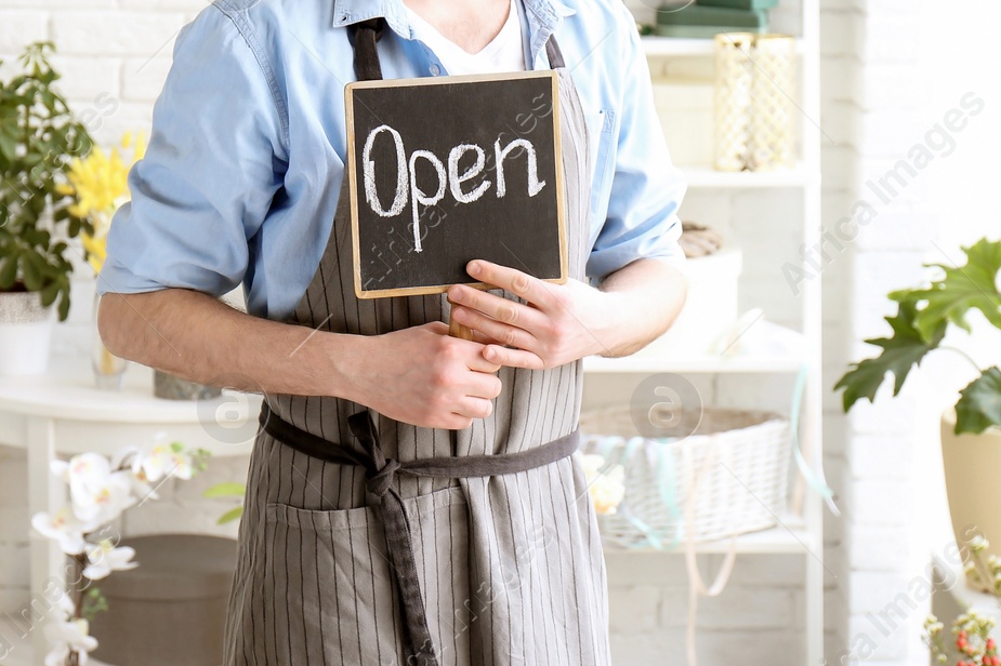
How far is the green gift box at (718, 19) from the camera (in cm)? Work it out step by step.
Edges: (656, 20), (767, 20)
Physical span ~ 21.2 cm
Span in pixels = 767 - 656 = 111 px
Focal length ~ 1530 px
Distance = focal length * physical span / span in pixels = 1530 * 21.2 / 111 = 292.2 cm
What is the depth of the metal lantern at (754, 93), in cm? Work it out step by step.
Edges: (754, 34), (754, 171)
Physical span ~ 25.3 cm
Span in pixels = 171 - 34 = 137 px
Distance = focal length * physical span / span in pixels = 1530 * 25.3 / 137 = 282.5 cm
